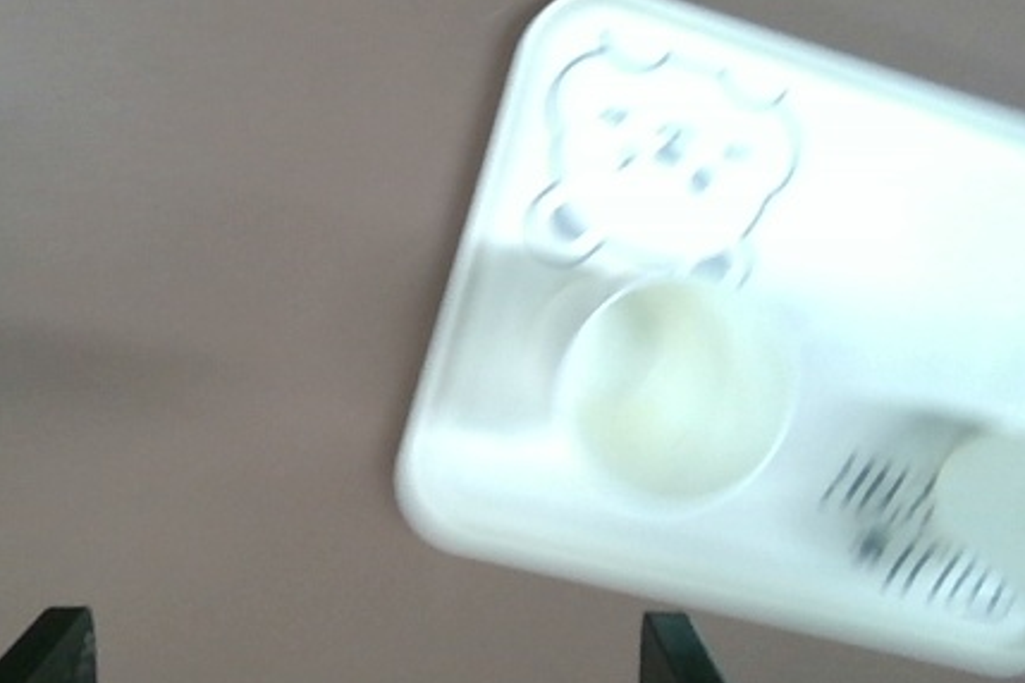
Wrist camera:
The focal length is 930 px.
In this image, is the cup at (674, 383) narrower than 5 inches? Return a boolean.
true

